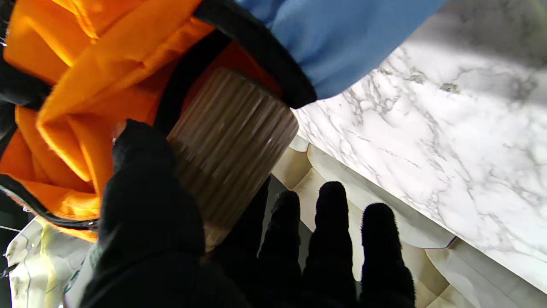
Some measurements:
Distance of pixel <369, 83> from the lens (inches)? 9.3
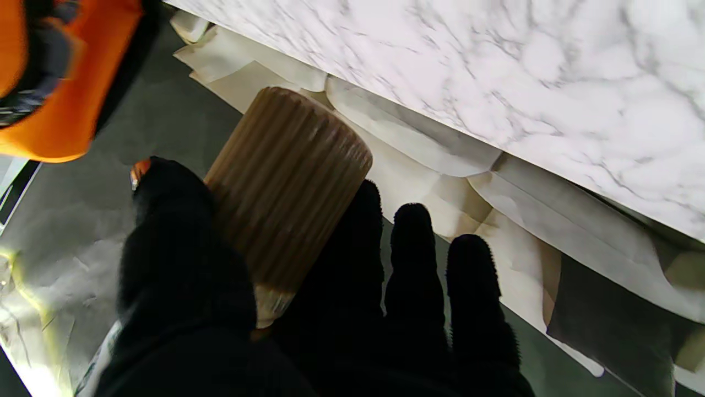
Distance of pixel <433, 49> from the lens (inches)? 11.4
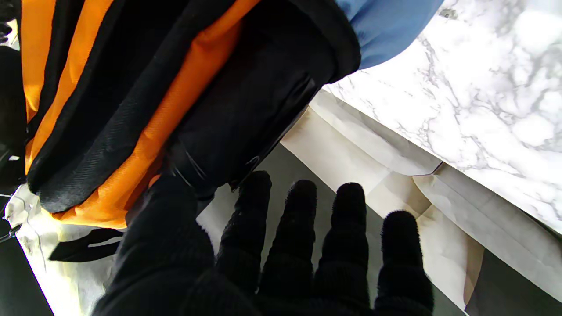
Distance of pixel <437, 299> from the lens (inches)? 22.0
